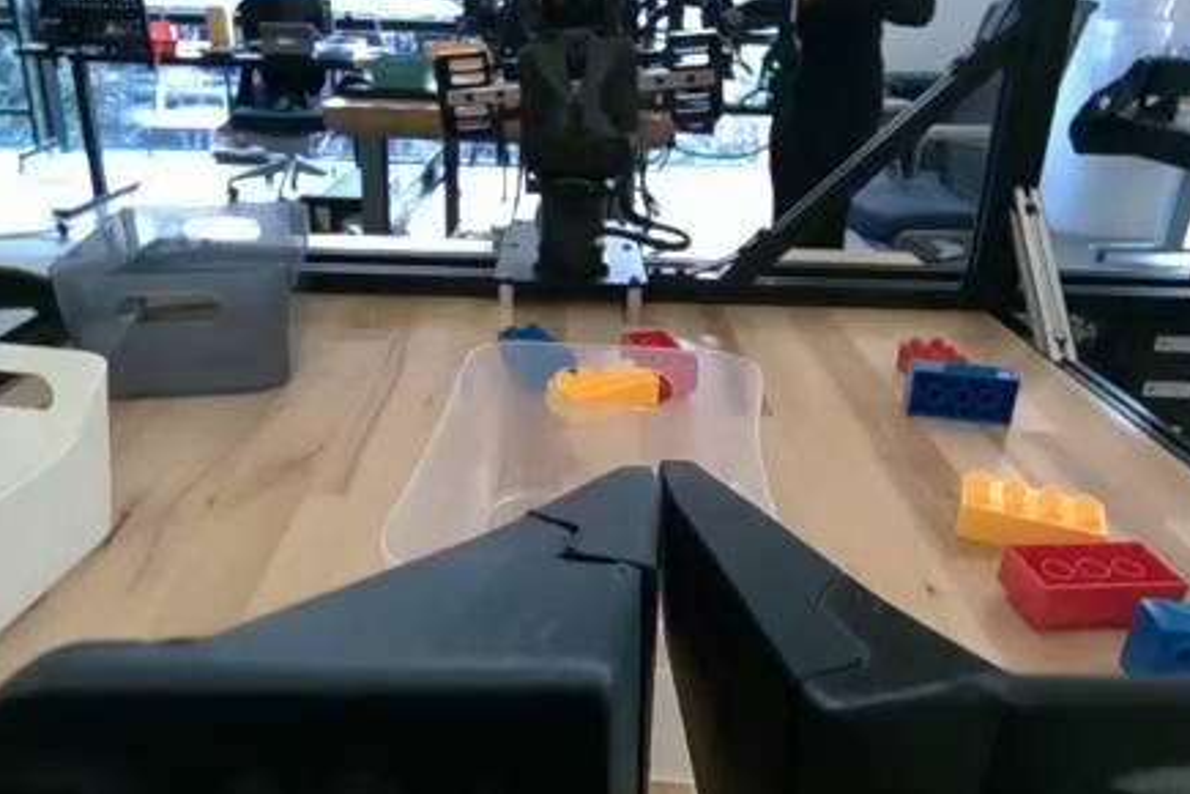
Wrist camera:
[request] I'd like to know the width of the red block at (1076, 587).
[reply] Approximately 4 cm
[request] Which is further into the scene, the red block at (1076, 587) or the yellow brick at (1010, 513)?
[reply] The yellow brick
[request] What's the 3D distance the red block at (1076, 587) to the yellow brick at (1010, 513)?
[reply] Approximately 6 cm
